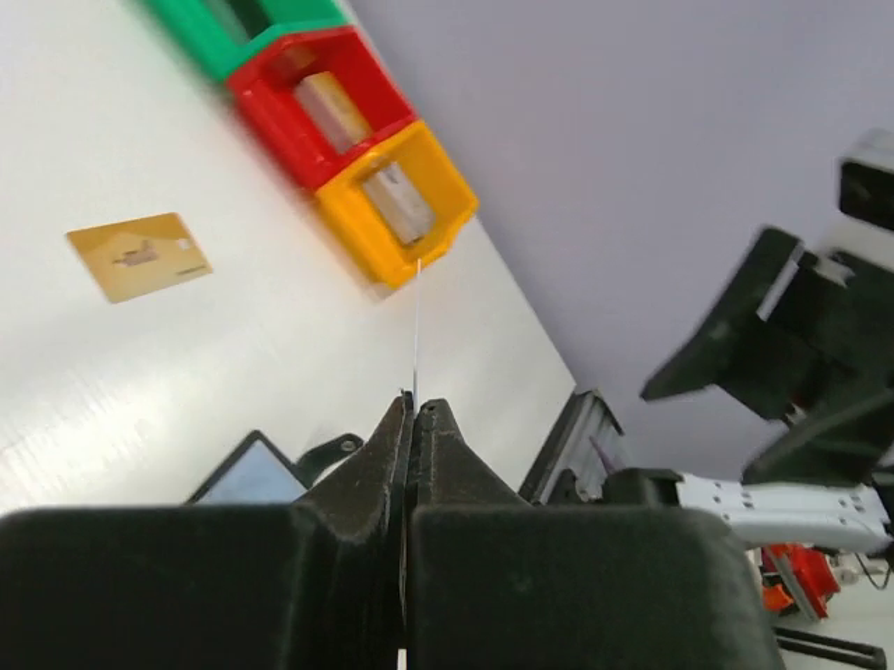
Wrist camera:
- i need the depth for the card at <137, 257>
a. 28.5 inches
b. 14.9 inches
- b
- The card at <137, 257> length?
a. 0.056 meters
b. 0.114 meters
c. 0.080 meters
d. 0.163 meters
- c
